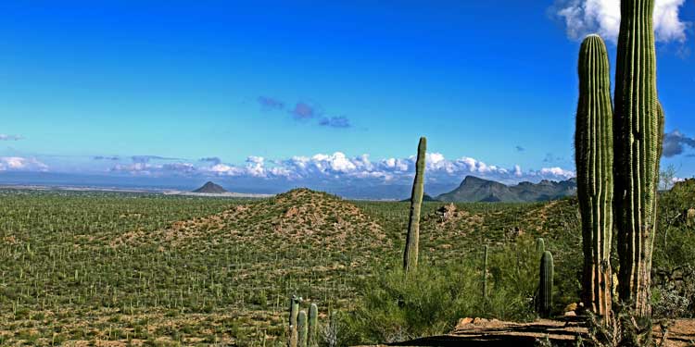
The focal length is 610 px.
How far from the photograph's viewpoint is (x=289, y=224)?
4616 centimetres

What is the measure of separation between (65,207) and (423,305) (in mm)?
61334

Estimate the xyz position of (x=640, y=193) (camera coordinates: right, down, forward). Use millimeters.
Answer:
(4036, 281, 8422)

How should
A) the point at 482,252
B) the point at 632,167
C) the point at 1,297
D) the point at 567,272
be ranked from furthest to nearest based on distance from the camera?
1. the point at 482,252
2. the point at 1,297
3. the point at 567,272
4. the point at 632,167

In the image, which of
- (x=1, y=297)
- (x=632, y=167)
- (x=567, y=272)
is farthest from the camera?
(x=1, y=297)

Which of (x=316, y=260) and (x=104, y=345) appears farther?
(x=316, y=260)

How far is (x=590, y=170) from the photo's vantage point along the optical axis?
8.77 m

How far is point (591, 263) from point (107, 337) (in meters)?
14.8

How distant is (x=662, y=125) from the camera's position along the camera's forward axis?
9875 mm

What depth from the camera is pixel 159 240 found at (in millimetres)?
42438

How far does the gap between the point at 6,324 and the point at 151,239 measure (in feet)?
74.1

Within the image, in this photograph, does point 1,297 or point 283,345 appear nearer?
point 283,345

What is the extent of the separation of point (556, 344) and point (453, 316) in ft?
19.1

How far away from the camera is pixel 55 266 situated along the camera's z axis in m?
32.5

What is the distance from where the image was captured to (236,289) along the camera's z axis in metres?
27.6

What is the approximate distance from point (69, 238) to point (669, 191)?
3745 cm

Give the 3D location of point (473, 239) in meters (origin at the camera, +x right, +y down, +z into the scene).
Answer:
(8.57, 4.49, 41.78)

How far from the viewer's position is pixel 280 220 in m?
46.7

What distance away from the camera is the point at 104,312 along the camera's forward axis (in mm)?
22422

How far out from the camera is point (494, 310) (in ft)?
52.1

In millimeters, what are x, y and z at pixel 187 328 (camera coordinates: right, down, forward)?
(-5044, 4913, 19312)

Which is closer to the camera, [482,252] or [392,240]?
[482,252]

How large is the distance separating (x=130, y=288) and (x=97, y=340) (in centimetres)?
961
